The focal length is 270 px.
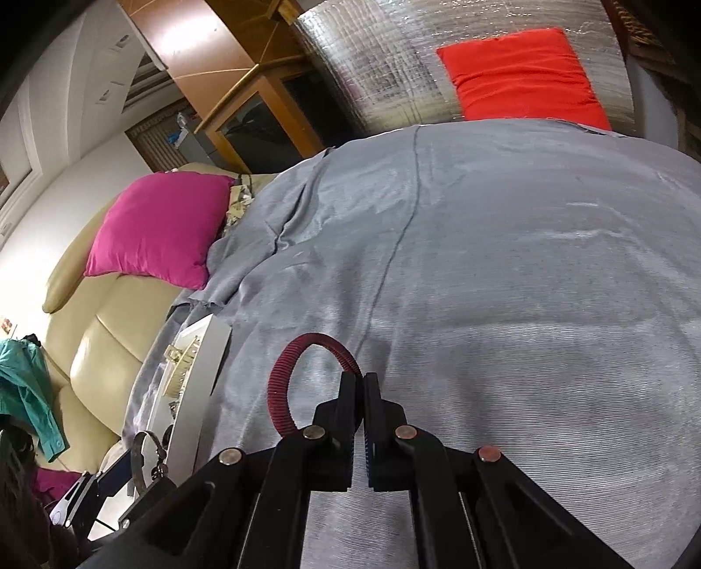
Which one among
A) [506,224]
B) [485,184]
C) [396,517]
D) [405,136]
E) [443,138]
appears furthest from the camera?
[405,136]

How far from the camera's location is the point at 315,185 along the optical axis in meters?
0.53

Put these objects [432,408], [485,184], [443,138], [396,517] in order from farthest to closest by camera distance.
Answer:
1. [443,138]
2. [485,184]
3. [432,408]
4. [396,517]

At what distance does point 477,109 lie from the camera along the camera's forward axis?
1.562 ft

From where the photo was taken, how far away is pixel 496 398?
0.535 feet

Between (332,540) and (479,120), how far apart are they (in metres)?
0.72

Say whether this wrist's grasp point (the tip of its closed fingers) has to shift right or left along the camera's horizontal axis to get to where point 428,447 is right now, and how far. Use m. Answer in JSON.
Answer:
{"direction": "right", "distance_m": 0.020}

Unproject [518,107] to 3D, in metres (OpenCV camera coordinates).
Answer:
(0.382, -0.471, 0.407)

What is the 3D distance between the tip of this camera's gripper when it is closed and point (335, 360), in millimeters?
128

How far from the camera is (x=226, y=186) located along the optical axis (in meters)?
0.65

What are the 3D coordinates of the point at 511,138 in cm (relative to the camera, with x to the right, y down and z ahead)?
(30.4, -33.5, 38.3)

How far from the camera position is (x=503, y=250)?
0.800 feet

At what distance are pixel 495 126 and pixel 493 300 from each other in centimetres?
45.6

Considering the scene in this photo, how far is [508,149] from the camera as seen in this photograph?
0.38 meters

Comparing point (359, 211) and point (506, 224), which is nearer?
point (506, 224)

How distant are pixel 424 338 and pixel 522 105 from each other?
2.040 ft

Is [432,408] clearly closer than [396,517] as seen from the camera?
No

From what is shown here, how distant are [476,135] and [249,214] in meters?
0.53

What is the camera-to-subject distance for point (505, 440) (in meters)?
0.14

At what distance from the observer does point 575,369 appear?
13.8cm

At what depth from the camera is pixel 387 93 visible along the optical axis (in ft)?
2.26

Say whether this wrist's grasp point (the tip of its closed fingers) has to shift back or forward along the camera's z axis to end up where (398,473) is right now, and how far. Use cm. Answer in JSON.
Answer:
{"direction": "back", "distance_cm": 6.4}

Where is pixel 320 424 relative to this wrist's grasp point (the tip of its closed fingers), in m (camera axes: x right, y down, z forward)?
(-0.013, 0.004, -0.041)

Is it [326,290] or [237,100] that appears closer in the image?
[326,290]

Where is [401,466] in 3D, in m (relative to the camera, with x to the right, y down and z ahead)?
(0.013, 0.045, 0.068)

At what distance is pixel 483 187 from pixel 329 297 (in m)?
0.28

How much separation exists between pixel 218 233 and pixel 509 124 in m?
0.73
